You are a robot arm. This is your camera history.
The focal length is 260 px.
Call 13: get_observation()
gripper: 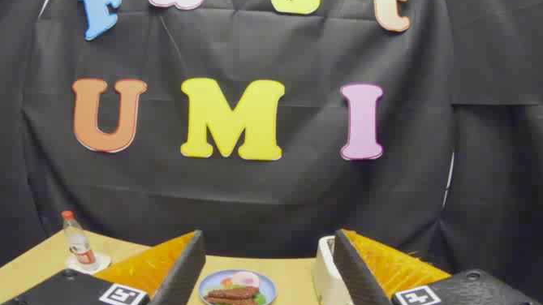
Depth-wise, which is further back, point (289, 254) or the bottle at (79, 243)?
Point (289, 254).

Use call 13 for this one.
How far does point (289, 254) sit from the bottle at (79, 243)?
738 mm.

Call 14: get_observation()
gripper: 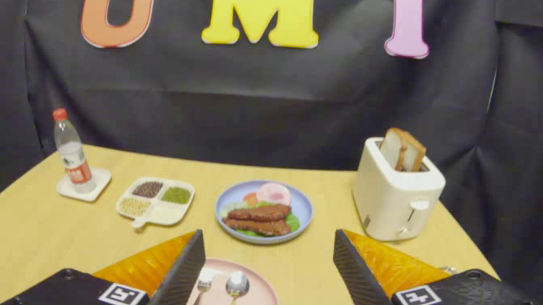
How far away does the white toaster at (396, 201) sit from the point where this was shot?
414 mm.

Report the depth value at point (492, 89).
706 mm.

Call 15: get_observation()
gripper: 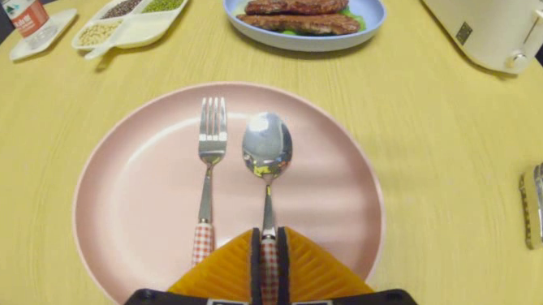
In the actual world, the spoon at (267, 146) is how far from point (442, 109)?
181 mm.

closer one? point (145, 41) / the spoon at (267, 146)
The spoon at (267, 146).

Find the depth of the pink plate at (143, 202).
163 mm.

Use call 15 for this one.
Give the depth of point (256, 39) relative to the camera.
239 mm.

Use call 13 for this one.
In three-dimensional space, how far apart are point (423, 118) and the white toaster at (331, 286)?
765 mm.

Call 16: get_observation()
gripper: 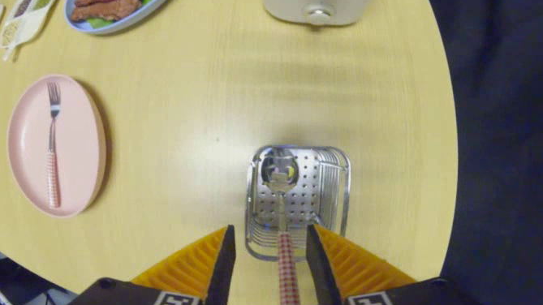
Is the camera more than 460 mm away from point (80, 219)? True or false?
False.

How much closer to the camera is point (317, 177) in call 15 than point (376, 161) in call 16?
109 mm.

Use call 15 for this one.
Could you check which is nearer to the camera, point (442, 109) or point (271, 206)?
Point (271, 206).

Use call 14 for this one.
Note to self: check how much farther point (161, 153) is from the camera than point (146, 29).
183 mm.

